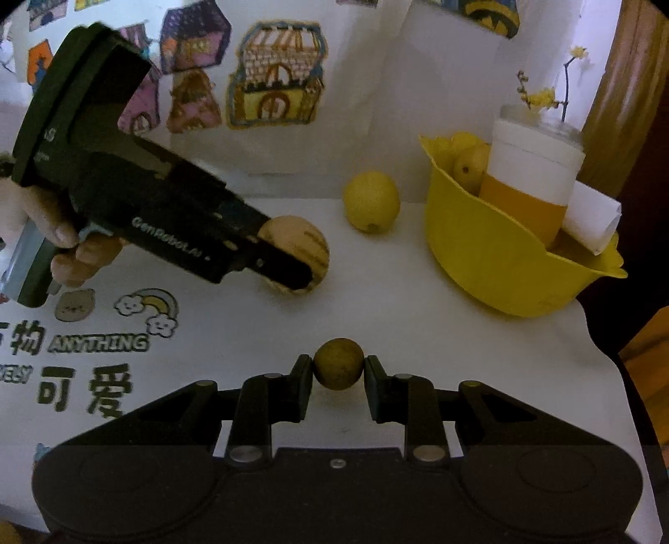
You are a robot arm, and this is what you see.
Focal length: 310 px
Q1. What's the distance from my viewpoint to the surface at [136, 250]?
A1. Roughly 175 millimeters.

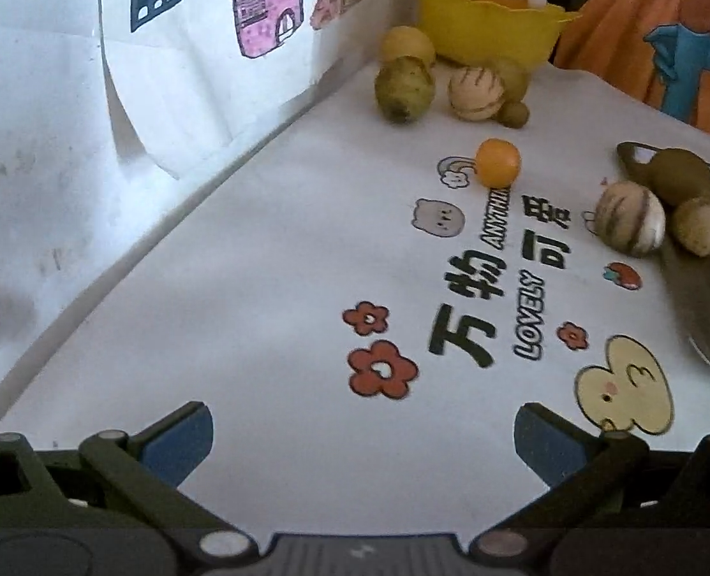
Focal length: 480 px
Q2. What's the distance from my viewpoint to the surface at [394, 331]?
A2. Roughly 219 millimeters.

